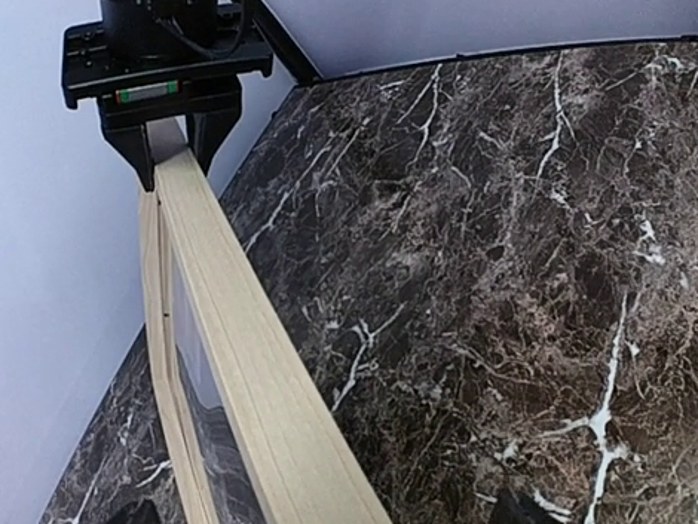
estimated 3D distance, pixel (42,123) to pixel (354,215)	16.7 inches.
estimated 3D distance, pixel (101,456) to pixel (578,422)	21.8 inches.
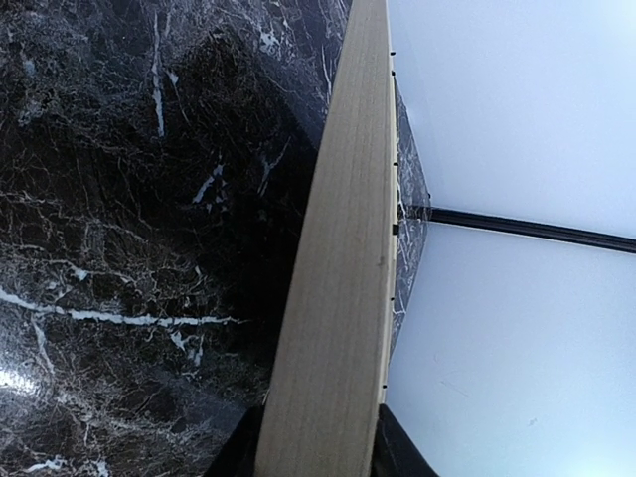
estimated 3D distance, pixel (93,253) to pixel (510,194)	34.0 inches.
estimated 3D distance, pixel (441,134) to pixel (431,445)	28.8 inches.
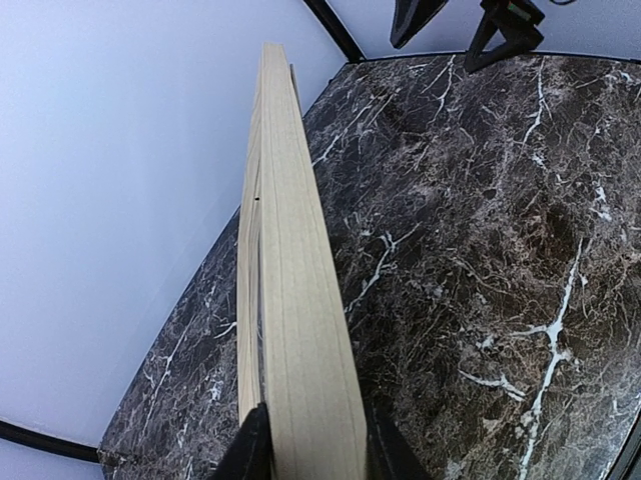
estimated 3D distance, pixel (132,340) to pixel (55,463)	14.8 inches.
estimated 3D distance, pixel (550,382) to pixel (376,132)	17.7 inches.
